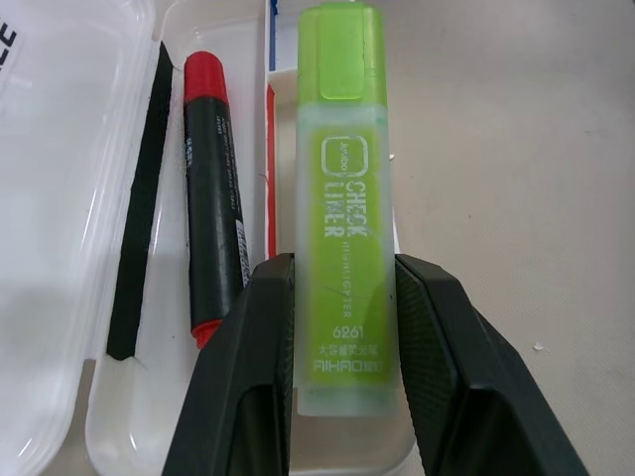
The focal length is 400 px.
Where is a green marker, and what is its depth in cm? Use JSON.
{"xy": [347, 356], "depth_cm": 8.3}
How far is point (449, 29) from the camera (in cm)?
20.0
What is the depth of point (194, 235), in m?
0.130
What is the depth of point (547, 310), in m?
0.134
